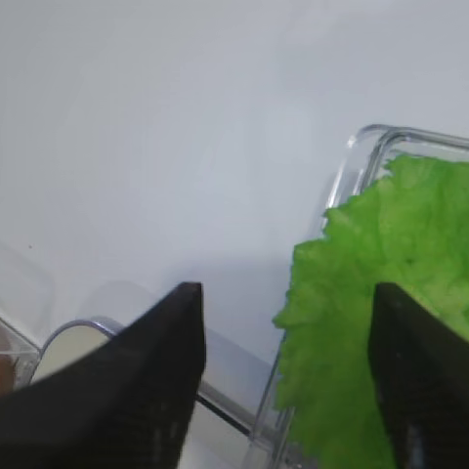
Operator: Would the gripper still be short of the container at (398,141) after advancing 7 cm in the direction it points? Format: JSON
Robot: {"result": false}
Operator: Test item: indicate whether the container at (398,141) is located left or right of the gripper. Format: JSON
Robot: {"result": "right"}
